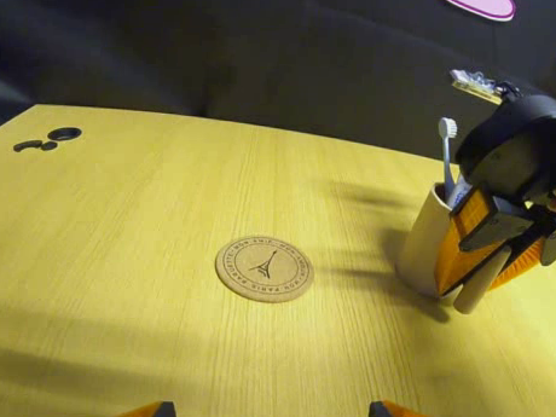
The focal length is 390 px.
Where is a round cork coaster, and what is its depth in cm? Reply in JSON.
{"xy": [264, 267], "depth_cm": 35.5}
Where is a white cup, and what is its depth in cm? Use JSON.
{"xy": [421, 245], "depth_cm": 35.7}
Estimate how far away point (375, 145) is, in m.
0.66
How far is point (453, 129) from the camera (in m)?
0.36
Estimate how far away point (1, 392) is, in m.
0.19
